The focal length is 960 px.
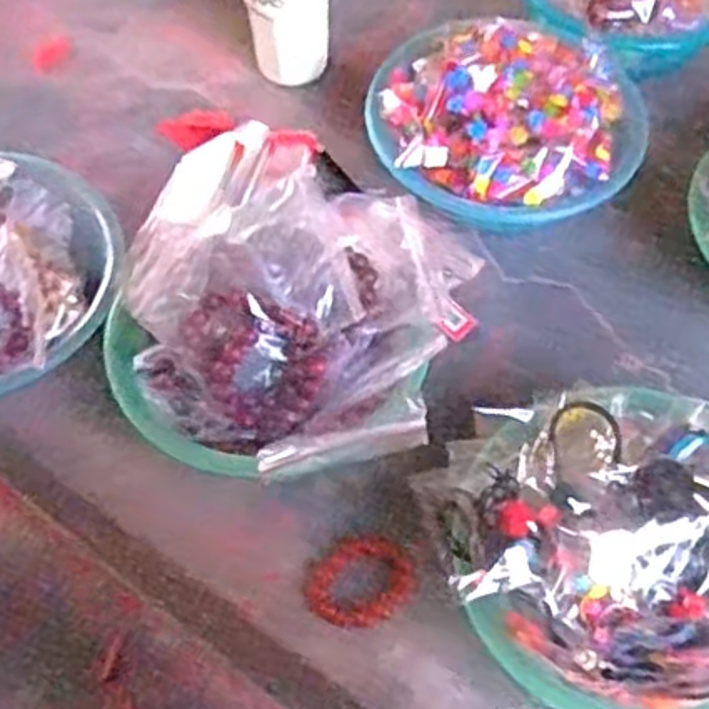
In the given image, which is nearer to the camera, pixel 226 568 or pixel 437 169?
pixel 226 568

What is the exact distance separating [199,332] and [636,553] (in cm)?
33.3

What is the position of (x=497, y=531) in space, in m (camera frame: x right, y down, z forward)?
(0.094, 0.116, 0.623)

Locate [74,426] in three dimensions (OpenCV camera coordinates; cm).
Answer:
(-21.3, 5.6, 74.2)

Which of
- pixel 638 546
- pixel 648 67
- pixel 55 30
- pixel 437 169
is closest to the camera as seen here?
pixel 638 546

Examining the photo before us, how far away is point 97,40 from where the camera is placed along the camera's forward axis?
99.7 cm

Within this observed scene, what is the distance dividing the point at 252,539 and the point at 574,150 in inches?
16.37

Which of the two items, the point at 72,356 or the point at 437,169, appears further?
the point at 437,169

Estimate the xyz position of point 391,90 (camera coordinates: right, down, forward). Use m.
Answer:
(0.033, -0.230, 0.860)

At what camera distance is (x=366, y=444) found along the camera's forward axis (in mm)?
640

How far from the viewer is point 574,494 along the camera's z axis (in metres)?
0.622

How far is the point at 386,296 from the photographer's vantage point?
2.328 feet

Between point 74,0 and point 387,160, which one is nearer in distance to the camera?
point 387,160

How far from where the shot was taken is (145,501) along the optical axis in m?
0.748

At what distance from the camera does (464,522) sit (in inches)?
24.74

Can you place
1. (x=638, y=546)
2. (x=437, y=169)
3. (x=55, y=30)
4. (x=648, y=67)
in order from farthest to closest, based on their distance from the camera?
(x=55, y=30) > (x=648, y=67) > (x=437, y=169) > (x=638, y=546)

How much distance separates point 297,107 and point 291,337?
380 millimetres

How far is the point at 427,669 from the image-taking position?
25.94 inches

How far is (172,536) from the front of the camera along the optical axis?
0.740 meters

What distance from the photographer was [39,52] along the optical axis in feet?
3.251

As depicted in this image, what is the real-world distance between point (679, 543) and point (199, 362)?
1.156 feet

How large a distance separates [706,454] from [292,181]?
344mm

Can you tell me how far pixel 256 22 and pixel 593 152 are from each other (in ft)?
1.136
